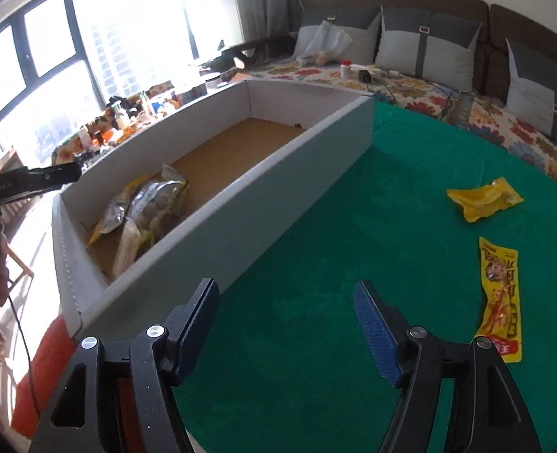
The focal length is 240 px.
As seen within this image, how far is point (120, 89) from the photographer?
2.15m

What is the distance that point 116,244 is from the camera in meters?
0.32

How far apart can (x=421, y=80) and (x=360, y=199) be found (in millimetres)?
1047

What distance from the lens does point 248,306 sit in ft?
0.79

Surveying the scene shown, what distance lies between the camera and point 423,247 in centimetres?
25.1

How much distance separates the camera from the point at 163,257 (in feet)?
0.56

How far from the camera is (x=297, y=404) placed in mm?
168

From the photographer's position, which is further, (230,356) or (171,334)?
(230,356)

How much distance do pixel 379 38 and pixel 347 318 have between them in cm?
147.9

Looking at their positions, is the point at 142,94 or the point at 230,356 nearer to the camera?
the point at 230,356

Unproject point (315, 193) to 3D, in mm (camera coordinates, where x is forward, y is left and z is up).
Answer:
(316, -48, 43)

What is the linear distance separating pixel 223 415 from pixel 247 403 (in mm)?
27

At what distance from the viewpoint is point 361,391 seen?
16.7 cm

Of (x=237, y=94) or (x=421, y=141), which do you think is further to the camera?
(x=237, y=94)

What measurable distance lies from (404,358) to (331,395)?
0.476 ft

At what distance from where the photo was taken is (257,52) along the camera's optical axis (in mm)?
1348

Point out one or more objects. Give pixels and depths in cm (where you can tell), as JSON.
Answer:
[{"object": "crumpled yellow packet", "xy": [483, 198], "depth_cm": 26.0}, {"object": "green cloth", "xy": [326, 392], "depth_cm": 17.2}, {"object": "long yellow snack strip", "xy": [502, 297]}, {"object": "box", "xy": [247, 202], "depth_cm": 22.2}]

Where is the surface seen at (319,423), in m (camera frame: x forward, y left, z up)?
(0.153, -0.033, -0.165)
